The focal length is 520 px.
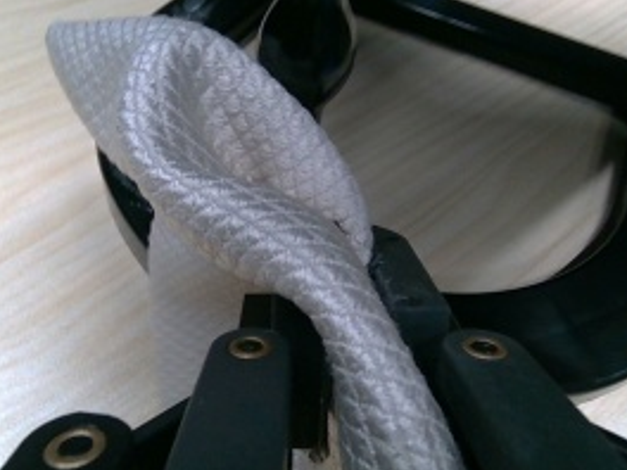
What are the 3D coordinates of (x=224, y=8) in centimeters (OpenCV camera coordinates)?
(-4.2, -10.7, 24.3)

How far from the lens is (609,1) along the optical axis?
337 mm

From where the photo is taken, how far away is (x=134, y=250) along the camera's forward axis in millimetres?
180

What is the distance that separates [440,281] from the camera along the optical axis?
0.19 meters

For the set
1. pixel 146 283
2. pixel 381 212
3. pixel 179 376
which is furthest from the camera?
pixel 381 212

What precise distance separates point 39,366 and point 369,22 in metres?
0.24

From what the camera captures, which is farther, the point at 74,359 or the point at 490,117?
the point at 490,117

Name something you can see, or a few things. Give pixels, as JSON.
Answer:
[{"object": "white cloth", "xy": [252, 181]}]

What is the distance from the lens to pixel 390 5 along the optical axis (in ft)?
0.97

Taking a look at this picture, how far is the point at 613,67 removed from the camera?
0.897ft

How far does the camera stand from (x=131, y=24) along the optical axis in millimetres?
106

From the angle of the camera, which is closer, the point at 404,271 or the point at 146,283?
the point at 404,271

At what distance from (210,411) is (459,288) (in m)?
0.14

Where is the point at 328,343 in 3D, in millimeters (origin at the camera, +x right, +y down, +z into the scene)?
(2, 16, 76)

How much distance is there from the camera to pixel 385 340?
0.07m

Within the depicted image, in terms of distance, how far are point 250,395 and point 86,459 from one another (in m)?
0.02

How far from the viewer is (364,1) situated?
0.985 ft

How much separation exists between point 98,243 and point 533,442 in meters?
0.16
